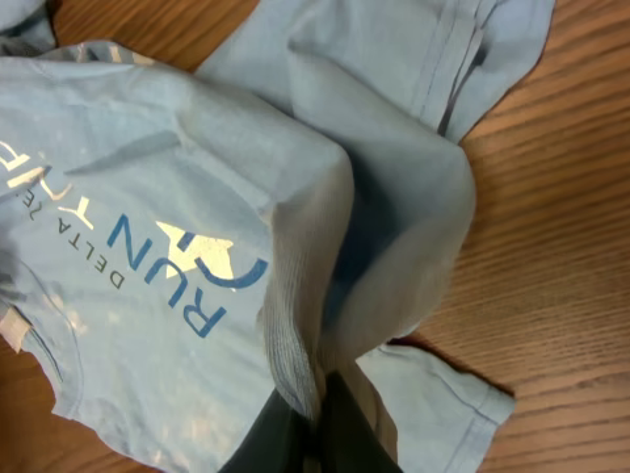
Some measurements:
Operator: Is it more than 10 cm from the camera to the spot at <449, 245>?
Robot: yep
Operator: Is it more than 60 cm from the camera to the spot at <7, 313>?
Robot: nope
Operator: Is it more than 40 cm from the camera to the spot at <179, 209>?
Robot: nope
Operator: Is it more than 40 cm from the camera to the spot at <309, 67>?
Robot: nope
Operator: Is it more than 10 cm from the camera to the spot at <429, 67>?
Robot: yep
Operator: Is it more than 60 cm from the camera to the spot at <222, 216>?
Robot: nope
